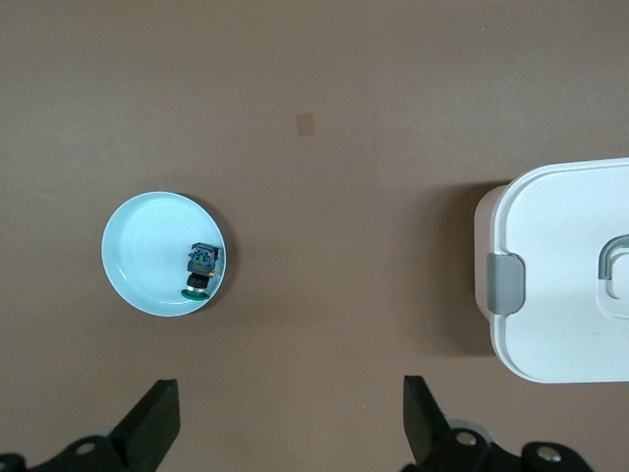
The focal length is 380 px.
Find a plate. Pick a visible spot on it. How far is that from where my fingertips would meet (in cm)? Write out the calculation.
Where the fingertips would meet: at (293, 384), depth ≈ 16.4 cm
Plate: at (149, 236), depth ≈ 56.6 cm
Forward = object depth - fingertip depth = 56.6 - 16.4 = 40.2 cm
Right of the fingertips ≈ -24.0 cm
Down from the fingertips ≈ -6.8 cm
Distance = sqrt(forward^2 + right^2 + down^2) = sqrt(40.2^2 + (-24.0)^2 + (-6.8)^2) = 47.3 cm
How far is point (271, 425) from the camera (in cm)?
60.7
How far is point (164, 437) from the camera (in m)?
0.135
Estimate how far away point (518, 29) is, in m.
0.497
